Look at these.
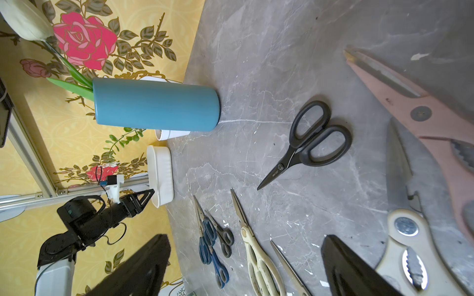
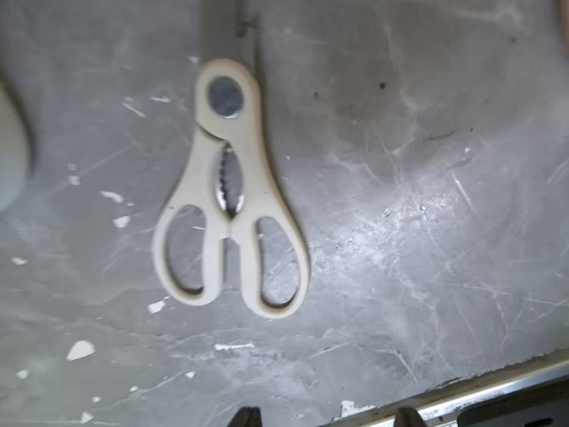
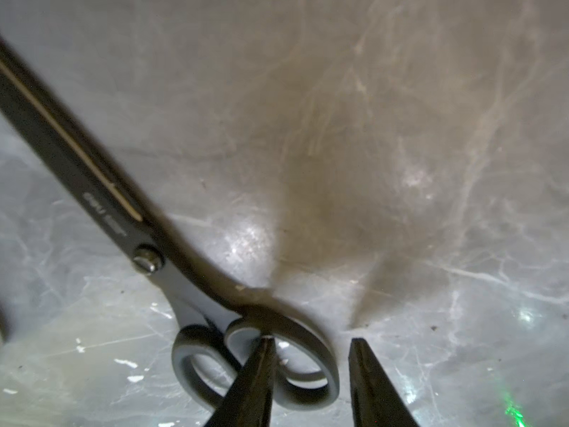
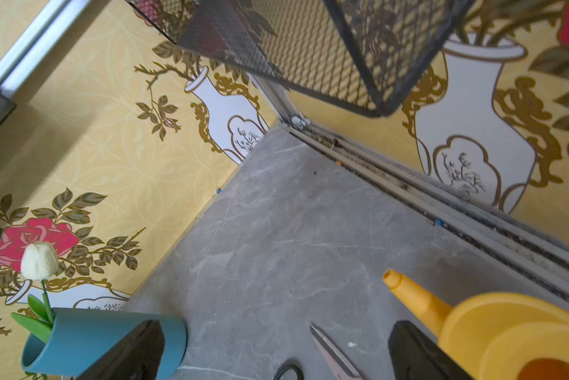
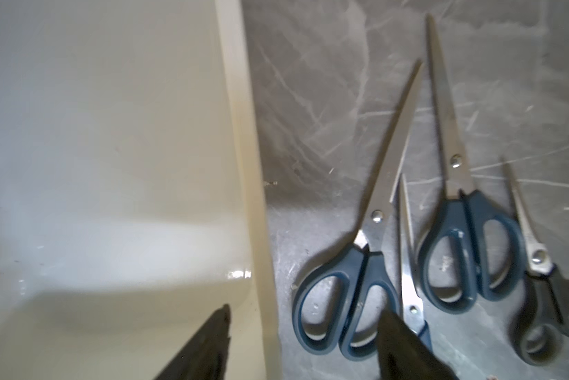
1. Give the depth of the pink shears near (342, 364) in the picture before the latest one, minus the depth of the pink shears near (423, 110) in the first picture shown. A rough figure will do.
17 centimetres
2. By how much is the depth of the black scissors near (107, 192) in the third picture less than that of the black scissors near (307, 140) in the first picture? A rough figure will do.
15 centimetres
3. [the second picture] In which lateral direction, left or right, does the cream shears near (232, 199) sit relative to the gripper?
left
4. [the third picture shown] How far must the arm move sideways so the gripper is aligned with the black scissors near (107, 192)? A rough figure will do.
left by 6 centimetres
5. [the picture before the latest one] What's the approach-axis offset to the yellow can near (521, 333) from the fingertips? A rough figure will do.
about 5 centimetres
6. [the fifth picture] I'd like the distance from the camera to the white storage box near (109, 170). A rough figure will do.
about 13 centimetres
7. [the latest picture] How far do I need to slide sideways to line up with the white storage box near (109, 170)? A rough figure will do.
left by 10 centimetres
